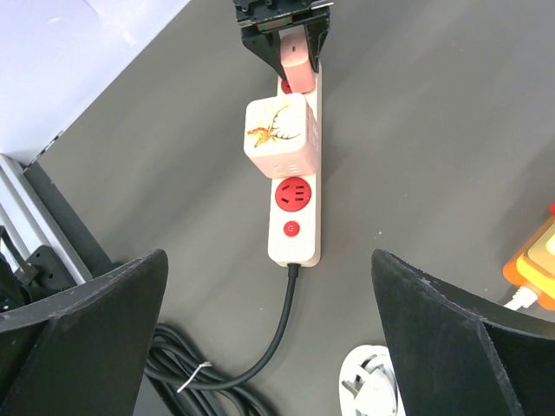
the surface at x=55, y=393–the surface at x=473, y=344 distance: 92 mm
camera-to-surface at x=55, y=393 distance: 73 mm
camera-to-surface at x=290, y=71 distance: 339 mm
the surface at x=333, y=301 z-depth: 320 mm
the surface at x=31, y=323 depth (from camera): 71 mm
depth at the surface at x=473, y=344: 73 mm
